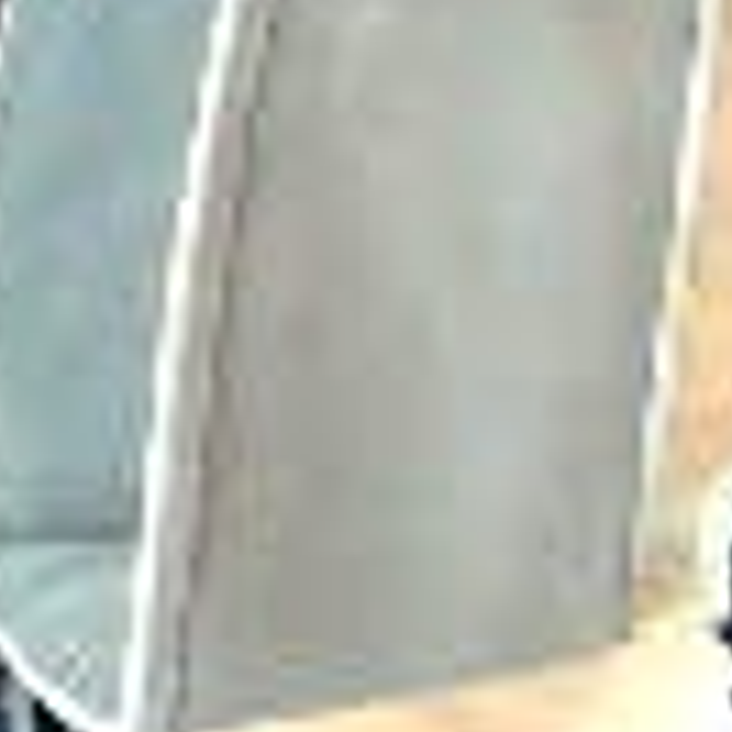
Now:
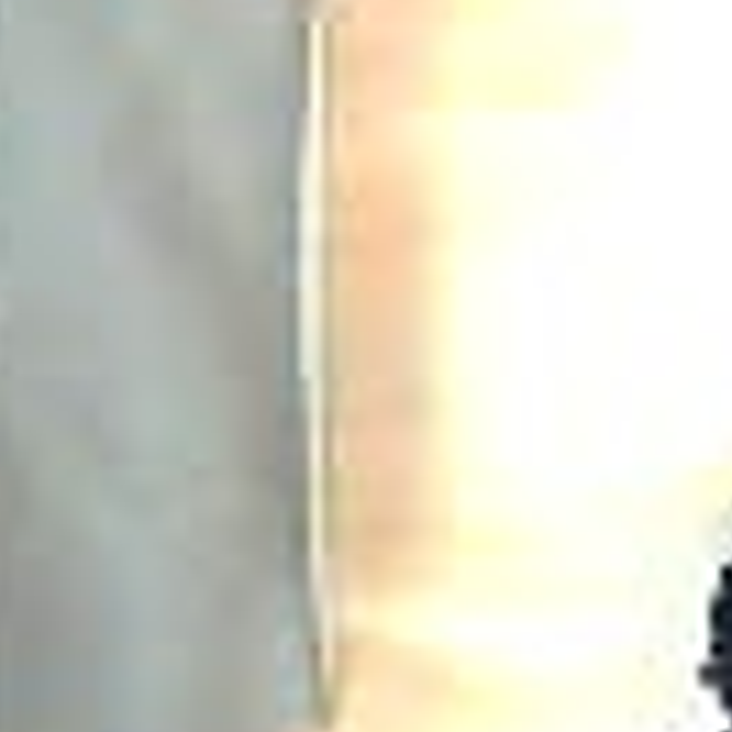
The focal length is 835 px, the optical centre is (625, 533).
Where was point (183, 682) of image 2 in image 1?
[495, 574]
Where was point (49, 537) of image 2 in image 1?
[385, 344]
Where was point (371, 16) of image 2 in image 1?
out of view
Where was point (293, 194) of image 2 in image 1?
out of view
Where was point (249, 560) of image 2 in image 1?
[590, 430]
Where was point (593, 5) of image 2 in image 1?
out of view
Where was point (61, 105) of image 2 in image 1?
out of view
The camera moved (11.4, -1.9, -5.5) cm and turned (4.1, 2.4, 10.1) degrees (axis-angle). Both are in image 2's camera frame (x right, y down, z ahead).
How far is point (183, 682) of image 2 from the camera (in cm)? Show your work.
Match in image 1: (495, 574)
Lens distortion: too large to triangulate
Depth by eye ≈ 26.7 cm
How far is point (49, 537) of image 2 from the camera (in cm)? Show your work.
Match in image 1: (385, 344)
Lens distortion: too large to triangulate
Depth by eye ≈ 22.7 cm
